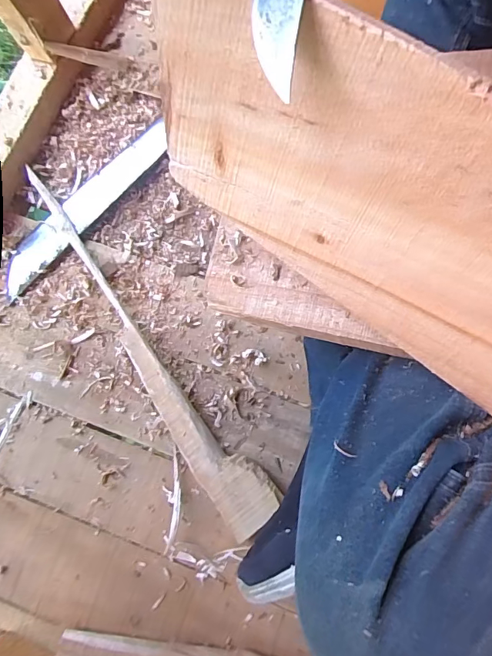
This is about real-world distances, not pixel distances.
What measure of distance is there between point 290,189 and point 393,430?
14.2 centimetres

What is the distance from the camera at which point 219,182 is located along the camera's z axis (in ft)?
0.845

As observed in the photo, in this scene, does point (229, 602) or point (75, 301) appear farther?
point (75, 301)

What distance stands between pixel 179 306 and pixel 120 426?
133mm

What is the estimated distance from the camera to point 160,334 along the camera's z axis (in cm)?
43.9

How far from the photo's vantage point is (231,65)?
0.687 ft

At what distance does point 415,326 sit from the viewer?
0.754ft

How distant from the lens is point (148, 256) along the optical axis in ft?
1.496

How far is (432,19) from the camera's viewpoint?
291mm

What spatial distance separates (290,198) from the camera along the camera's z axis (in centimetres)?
23.2

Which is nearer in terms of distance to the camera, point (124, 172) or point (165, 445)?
point (165, 445)

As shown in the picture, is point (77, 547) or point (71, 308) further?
point (71, 308)

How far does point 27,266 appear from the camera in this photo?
0.454 metres

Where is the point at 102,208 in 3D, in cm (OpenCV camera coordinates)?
(-15.5, -12.9, 46.5)

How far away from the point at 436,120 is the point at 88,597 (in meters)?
0.449

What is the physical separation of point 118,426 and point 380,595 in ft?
0.982

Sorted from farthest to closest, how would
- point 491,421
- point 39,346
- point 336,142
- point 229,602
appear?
point 39,346 > point 229,602 > point 491,421 > point 336,142

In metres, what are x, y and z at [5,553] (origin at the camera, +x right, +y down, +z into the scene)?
(-0.221, 0.208, 0.397)

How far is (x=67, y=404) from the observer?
0.429 metres

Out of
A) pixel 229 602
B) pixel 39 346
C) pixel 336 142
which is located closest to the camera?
pixel 336 142

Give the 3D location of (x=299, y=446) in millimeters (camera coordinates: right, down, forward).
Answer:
(52, 114, 413)

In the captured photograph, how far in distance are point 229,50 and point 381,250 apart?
121 millimetres

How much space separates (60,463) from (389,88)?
410 mm
